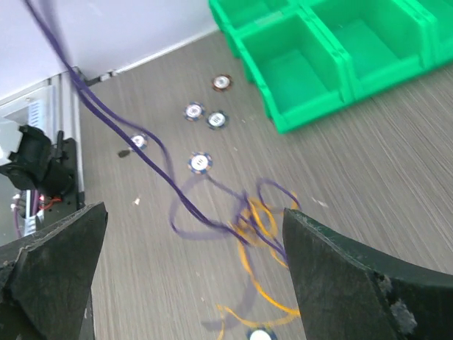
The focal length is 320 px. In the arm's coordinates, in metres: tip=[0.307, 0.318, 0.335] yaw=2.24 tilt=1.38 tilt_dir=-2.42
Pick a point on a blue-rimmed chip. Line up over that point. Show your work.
Blue-rimmed chip: pixel (262, 336)
Spot straight below the gripper: (260, 300)
Gap right in the picture ≈ 0.000 m
Gap up in the picture ≈ -0.043 m
Picture right, in the arm's axes = (cos(yaw), sin(yaw)) = (cos(2.24), sin(2.24)) = (-0.620, 0.784)
Picture up, in the arm's axes = (-sin(yaw), cos(yaw)) = (-0.784, -0.620)
Move = gap right * picture right + gap up * picture up = 0.000 * (-0.620, 0.784) + (-0.043) * (-0.784, -0.620) = (0.034, 0.027) m
Target = tip + move = (0.307, 0.318) + (0.034, 0.027) = (0.341, 0.345) m
Length of the move = sqrt(0.034^2 + 0.027^2) = 0.043 m
Lined up already (within 0.02 m)? 0.043 >= 0.02, so no
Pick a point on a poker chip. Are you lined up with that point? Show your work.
Poker chip: pixel (200, 162)
Spot straight below the gripper: (260, 300)
Gap right in the picture ≈ -0.082 m
Gap up in the picture ≈ 0.223 m
Picture right, in the arm's axes = (cos(yaw), sin(yaw)) = (cos(2.24), sin(2.24)) = (-0.620, 0.784)
Picture up, in the arm's axes = (-sin(yaw), cos(yaw)) = (-0.784, -0.620)
Move = gap right * picture right + gap up * picture up = -0.082 * (-0.620, 0.784) + 0.223 * (-0.784, -0.620) = (-0.124, -0.203) m
Target = tip + move = (0.307, 0.318) + (-0.124, -0.203) = (0.183, 0.115) m
Length of the move = sqrt((-0.124)^2 + (-0.203)^2) = 0.238 m
Lined up (within 0.02 m)? 0.238 >= 0.02, so no
